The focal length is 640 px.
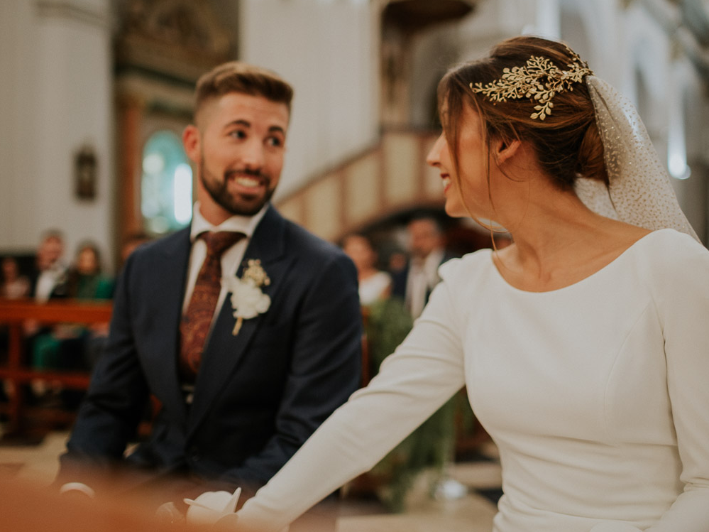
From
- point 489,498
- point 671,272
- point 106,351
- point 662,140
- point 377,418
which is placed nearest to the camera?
point 671,272

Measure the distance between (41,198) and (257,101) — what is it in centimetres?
1047

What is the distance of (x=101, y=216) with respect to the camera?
1187 centimetres

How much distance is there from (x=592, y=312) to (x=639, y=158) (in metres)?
0.36

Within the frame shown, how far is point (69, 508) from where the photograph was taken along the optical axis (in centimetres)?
47

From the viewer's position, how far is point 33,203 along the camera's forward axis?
10.9 meters

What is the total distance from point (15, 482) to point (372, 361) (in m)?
3.44

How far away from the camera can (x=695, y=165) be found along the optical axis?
74.5 ft

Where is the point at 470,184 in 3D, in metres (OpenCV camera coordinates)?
(0.23, -0.16, 1.29)

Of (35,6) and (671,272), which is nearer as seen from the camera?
(671,272)

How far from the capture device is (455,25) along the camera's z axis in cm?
1272

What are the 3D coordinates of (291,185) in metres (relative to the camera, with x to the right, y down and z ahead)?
(-1.02, -1.29, 10.21)

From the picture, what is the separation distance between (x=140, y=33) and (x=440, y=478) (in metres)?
12.3

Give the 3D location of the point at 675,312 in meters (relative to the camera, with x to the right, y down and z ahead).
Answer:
(0.52, 0.08, 1.06)

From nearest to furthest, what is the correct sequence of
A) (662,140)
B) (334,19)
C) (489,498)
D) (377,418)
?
(377,418)
(489,498)
(334,19)
(662,140)

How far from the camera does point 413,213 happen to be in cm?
1111

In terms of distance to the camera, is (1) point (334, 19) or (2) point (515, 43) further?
(1) point (334, 19)

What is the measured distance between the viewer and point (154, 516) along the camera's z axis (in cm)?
47

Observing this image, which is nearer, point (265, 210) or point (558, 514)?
point (558, 514)

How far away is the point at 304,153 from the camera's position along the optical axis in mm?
10340

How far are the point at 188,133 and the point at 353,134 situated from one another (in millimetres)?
8820

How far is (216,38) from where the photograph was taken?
49.5 ft

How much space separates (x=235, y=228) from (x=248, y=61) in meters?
8.55
